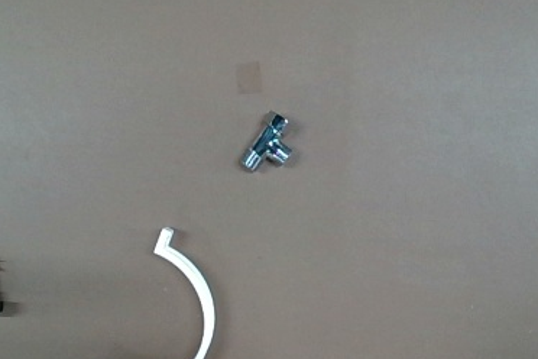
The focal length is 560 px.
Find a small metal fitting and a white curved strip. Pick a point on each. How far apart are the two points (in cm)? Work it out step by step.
Small metal fitting: pixel (265, 144), depth ≈ 53.5 cm
White curved strip: pixel (207, 313), depth ≈ 55.4 cm
Difference across the image ≈ 17.3 cm
Depth difference = 55.4 - 53.5 = 1.9 cm
Distance = sqrt(difference across the image^2 + depth difference^2) = sqrt(17.3^2 + 1.9^2) = 17.4 cm
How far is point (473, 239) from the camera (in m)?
0.55
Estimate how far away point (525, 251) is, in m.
0.55
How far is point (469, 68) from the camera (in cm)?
53.1
